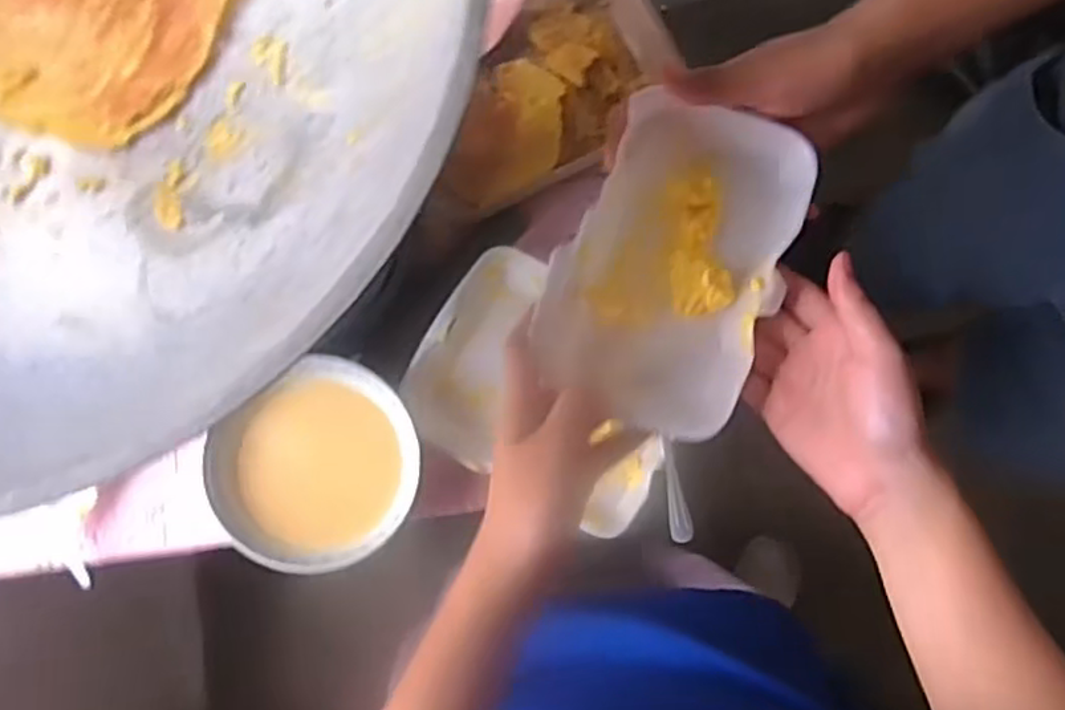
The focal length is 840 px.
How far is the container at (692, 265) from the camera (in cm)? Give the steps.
Endpoints: (726, 108), (614, 421)
Actual size ≈ 18.1 cm
Apparent size = sqrt((726 - 614)^2 + (421 - 108)^2) = 332 px
Depth = focal length * actual size / apparent size = 840 * 18.1 / 332 = 45.8 cm
